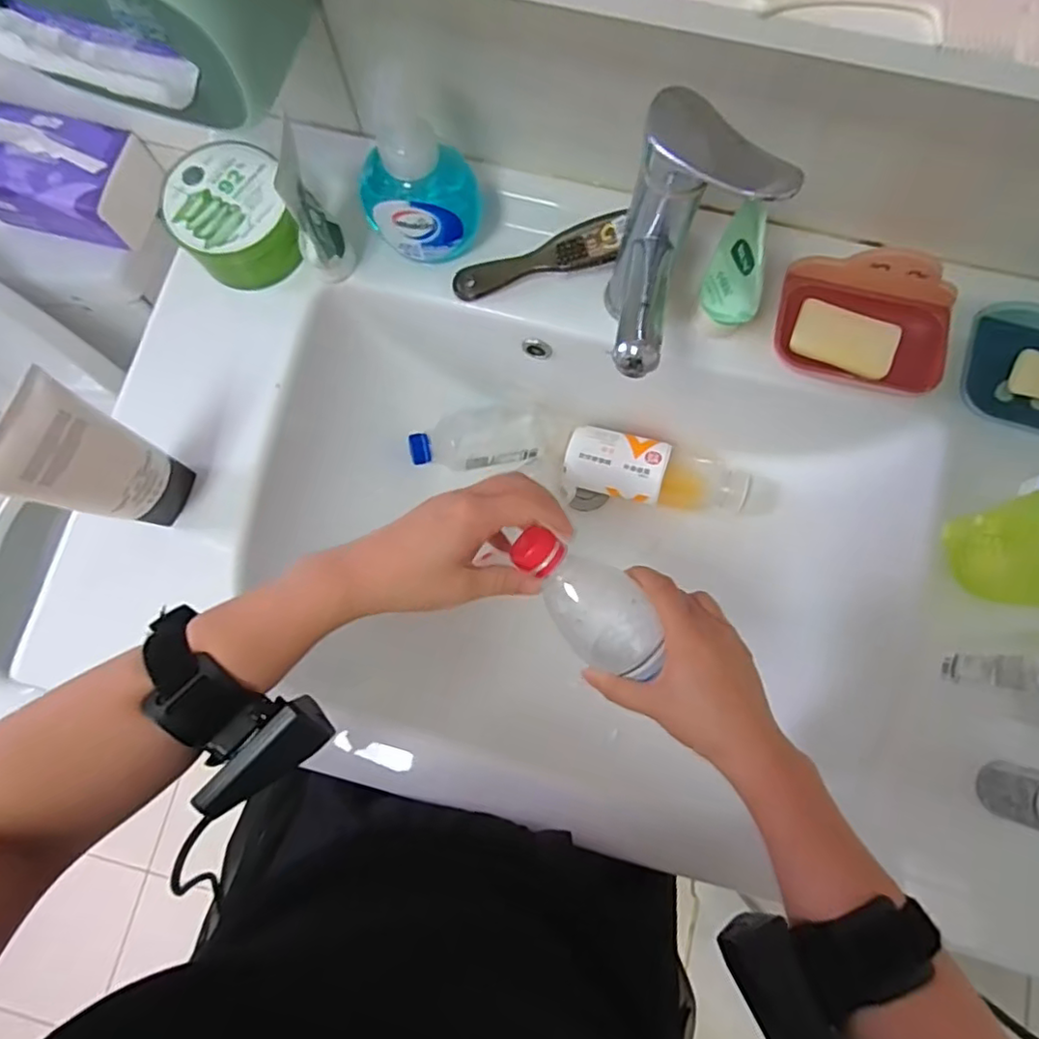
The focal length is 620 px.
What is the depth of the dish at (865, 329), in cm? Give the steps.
Edge pixels: (775, 319), (952, 317)
True size ≈ 13.8 cm
Apparent size = √((952 − 775)² + (319 − 317)²) = 177 px
Depth = focal length × true size / apparent size = 620 × 13.8 / 177 = 48.3 cm
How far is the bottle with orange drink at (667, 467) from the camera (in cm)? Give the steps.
Edge pixels: (564, 453), (748, 493)
True size ≈ 19.7 cm
Apparent size = √((748 − 564)² + (493 − 453)²) = 188 px
Depth = focal length × true size / apparent size = 620 × 19.7 / 188 = 65.0 cm
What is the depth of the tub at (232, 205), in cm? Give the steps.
Edge pixels: (233, 140), (233, 289)
True size ≈ 12.6 cm
Apparent size = 289 − 140 = 149 px
Depth = focal length × true size / apparent size = 620 × 12.6 / 149 = 52.4 cm
